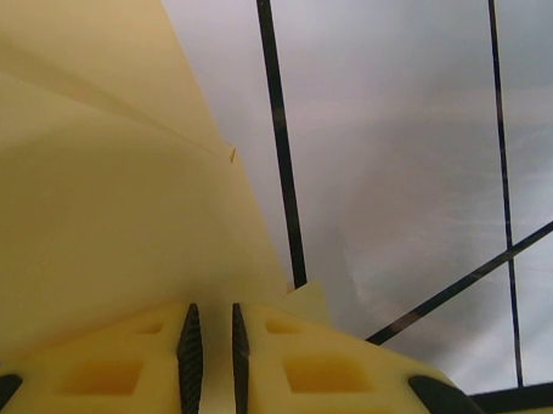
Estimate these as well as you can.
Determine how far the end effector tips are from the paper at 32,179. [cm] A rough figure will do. 4 centimetres away.
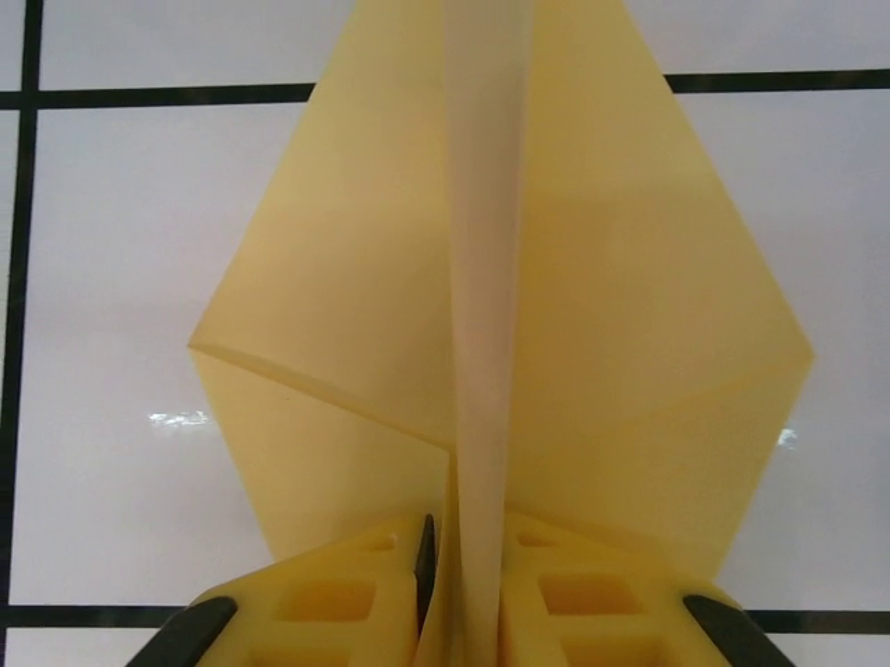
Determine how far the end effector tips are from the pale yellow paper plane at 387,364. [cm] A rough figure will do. 3 centimetres away.
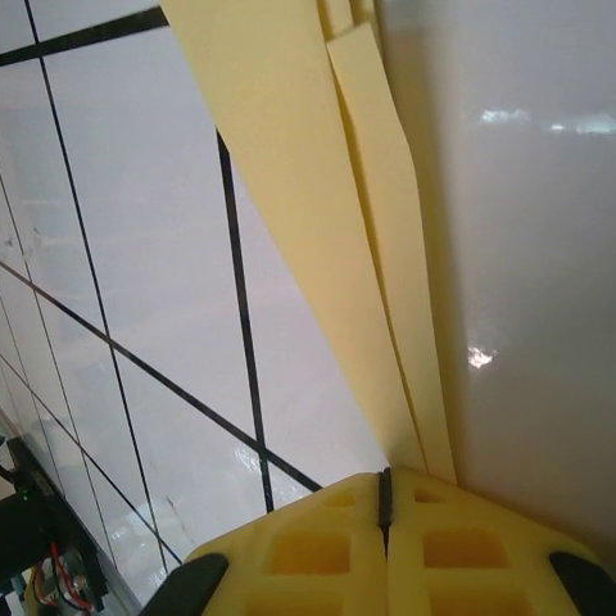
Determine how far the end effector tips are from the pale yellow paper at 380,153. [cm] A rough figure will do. 6 centimetres away.
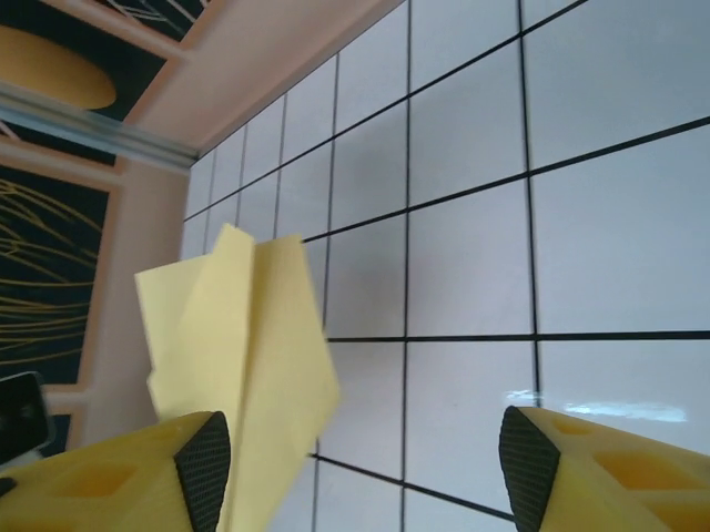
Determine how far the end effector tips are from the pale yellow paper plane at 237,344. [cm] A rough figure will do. 14 centimetres away.
